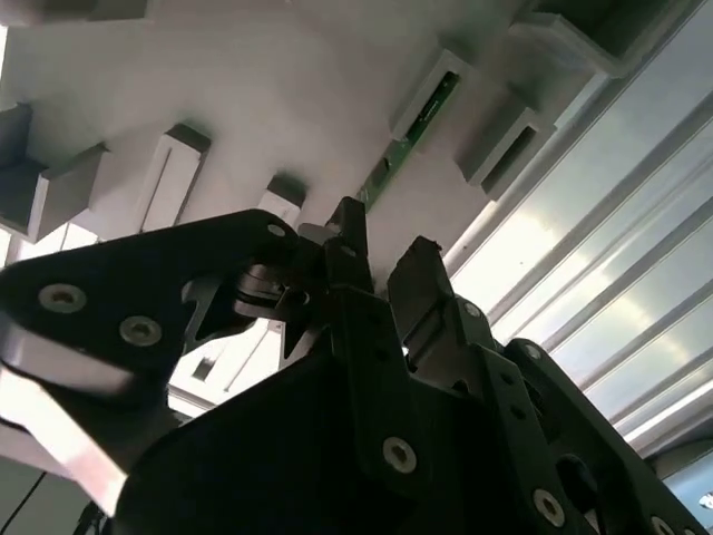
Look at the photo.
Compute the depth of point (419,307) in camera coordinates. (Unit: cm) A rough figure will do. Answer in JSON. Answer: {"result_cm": 13}
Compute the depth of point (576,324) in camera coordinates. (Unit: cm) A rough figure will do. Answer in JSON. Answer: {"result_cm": 24}
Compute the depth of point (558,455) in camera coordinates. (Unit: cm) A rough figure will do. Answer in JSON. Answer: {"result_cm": 10}
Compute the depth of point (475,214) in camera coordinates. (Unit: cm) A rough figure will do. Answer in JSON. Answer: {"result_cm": 20}
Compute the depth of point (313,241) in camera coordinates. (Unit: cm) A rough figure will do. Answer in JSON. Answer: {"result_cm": 13}
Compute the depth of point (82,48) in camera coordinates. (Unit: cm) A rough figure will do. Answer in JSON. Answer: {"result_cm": 17}
